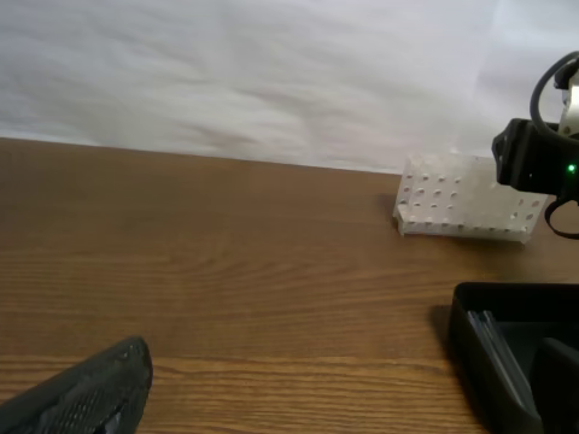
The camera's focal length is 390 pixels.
Input: does the gripper need to shift left to line up with the white perforated plastic rack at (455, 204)
Return JSON.
Output: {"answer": false}
Input: Along the viewing direction, how far away is the white perforated plastic rack? Report lengths in meters. Return JSON.
Output: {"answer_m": 0.491}
